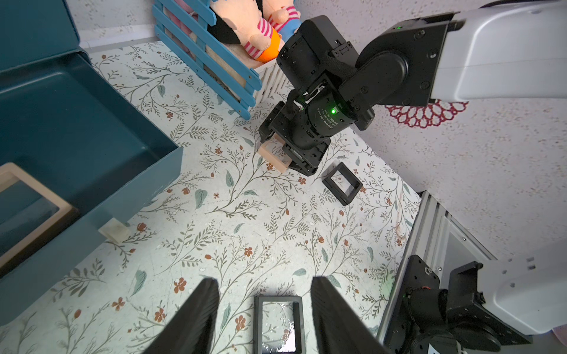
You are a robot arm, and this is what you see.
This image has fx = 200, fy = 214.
Input: is the surface at (431, 149) behind the surface at (223, 324) depth-wise
Yes or no?
Output: Yes
Input: please estimate depth for the surface at (452, 258)
(Unit: inches)
Output: 19
Input: Find the distance between the surface at (452, 258) and the surface at (292, 207). (Unit: inches)
Output: 17
Input: Find the distance between the surface at (101, 13) and the camera. (Unit: inches)
Output: 15
Input: Which is the closer of the two, the surface at (461, 79) or the surface at (292, 207)?
Output: surface at (461, 79)
Input: Find the distance between the surface at (322, 281) and the surface at (223, 324). (Unit: inches)
Output: 10
Input: Is the gap between the camera and the surface at (322, 281) smaller than 2.4 inches? Yes or no?
Output: No
